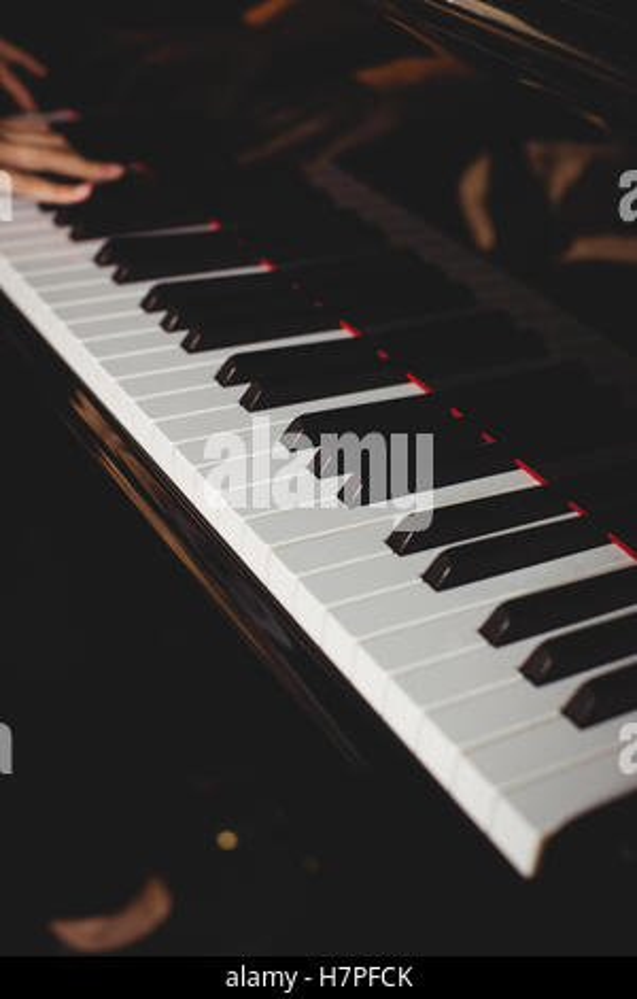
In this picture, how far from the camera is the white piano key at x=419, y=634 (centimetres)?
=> about 71.4 centimetres
